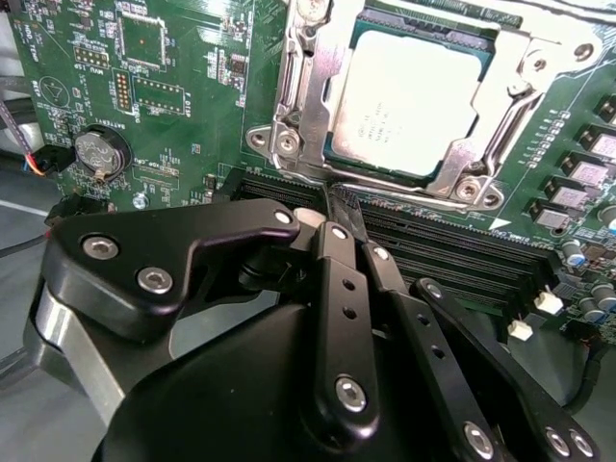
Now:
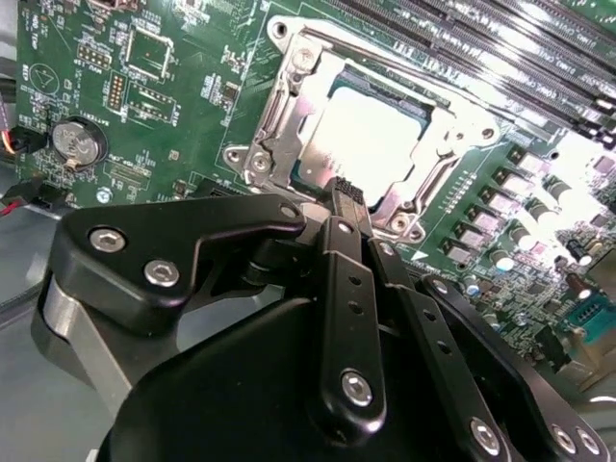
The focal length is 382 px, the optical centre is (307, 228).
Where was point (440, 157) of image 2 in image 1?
[514, 98]
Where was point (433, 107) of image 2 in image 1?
[497, 31]
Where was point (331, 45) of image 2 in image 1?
out of view
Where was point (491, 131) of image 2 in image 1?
[589, 47]
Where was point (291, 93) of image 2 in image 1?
[306, 53]
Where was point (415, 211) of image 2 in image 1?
[486, 172]
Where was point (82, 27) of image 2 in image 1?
[71, 26]
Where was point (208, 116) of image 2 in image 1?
[221, 99]
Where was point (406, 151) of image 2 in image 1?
[465, 99]
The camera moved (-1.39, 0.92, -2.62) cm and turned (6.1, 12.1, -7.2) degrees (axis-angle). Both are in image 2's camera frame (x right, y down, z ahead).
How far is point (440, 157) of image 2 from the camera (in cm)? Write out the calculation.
Same point in image 1: (514, 98)
Lens distortion: small
Without the rotation = (514, 98) rotated by (-6.1, -12.1, 7.2) degrees = (426, 170)
Disparity in x = 426 − 440 = -14 px
Pixels from centre = 426 − 307 = 119 px
Depth = (focal length × move right − pixels from centre × move ahead) ÷ disparity = (382 × (-1.39) − 119 × (-2.62)) ÷ (-14) = (-530.98 − (-311.78)) ÷ (-14) = -219.2 ÷ (-14) = 15.7 cm
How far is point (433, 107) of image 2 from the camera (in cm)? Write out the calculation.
Same point in image 1: (497, 31)
Lens distortion: small
Without the rotation = (497, 31) rotated by (-6.1, -12.1, 7.2) degrees = (417, 110)
Disparity in x = 417 − 433 = -16 px
Pixels from centre = 417 − 307 = 110 px
Depth = (focal length × move right − pixels from centre × move ahead) ÷ disparity = (382 × (-1.39) − 110 × (-2.62)) ÷ (-16) = (-530.98 − (-288.2)) ÷ (-16) = -242.78 ÷ (-16) = 15.2 cm
